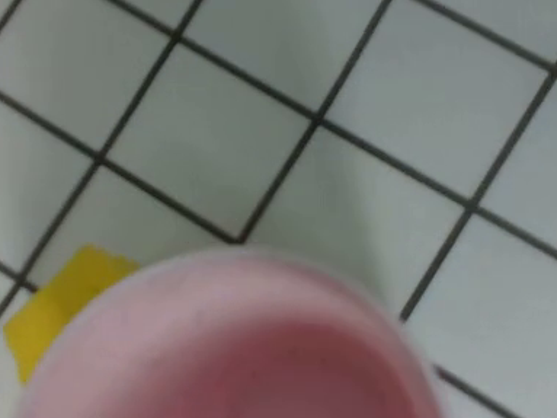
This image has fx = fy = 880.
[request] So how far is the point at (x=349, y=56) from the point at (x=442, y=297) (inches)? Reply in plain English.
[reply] Straight line: 3 inches.
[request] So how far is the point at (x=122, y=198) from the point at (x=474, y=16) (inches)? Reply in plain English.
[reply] Straight line: 5 inches.
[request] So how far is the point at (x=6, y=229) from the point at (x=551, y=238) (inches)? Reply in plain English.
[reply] Straight line: 7 inches.
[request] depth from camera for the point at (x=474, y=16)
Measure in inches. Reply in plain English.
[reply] The depth is 11 inches.
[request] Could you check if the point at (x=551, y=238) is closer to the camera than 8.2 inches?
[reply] no
